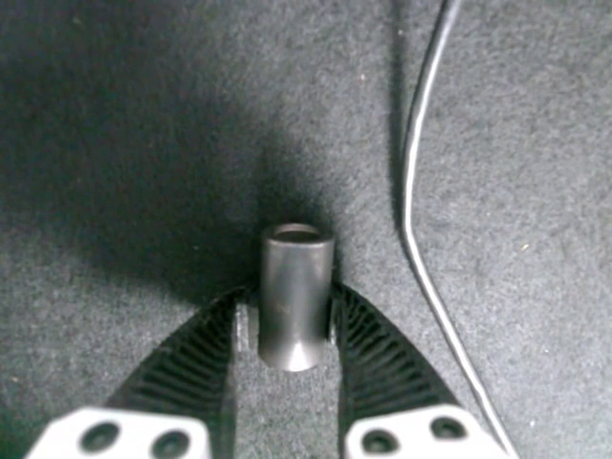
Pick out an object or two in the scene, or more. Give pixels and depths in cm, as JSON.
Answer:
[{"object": "black sleeve", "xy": [296, 293], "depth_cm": 10.6}]

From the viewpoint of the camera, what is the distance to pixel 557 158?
4.51 inches

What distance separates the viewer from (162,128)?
0.109 m

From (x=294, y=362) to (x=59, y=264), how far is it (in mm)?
69

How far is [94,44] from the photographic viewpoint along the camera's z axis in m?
0.104

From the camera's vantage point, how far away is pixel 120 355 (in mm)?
127

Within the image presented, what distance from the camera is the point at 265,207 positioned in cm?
11.6

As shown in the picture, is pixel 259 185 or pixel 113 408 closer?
pixel 113 408

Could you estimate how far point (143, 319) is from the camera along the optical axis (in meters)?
0.124

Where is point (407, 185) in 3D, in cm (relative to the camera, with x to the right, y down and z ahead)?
(2.8, -1.0, 11.5)

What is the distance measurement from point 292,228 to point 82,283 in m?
0.060

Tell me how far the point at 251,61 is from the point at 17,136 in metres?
0.062

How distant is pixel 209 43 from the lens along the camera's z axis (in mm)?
104

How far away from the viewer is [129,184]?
0.371ft

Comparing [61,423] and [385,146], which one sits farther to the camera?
[385,146]

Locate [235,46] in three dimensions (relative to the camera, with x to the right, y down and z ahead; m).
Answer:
(-0.016, -0.042, 0.104)

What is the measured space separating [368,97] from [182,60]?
0.152 ft
